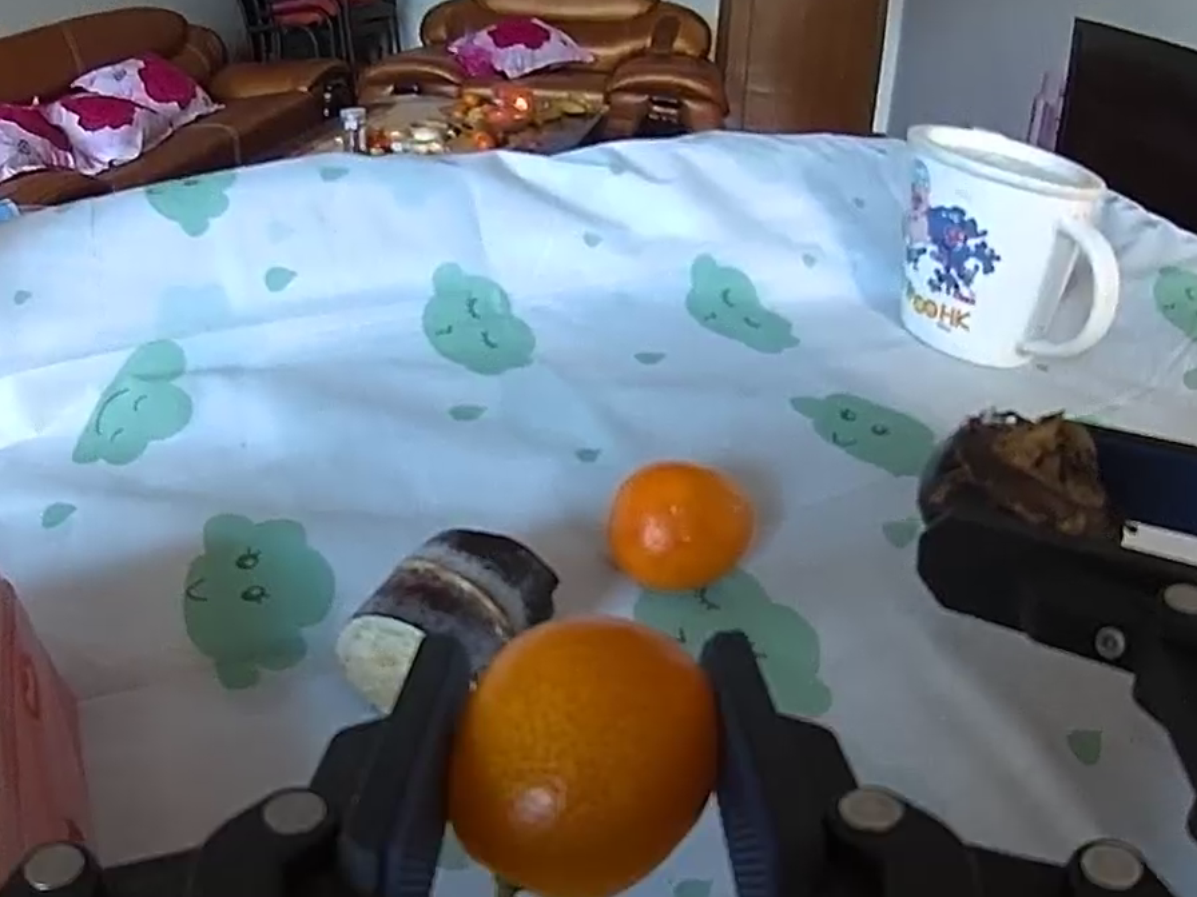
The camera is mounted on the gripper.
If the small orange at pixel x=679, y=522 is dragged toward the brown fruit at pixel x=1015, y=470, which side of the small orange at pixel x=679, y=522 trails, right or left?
Left
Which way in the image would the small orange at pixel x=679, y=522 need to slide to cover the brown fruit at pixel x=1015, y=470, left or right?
Right
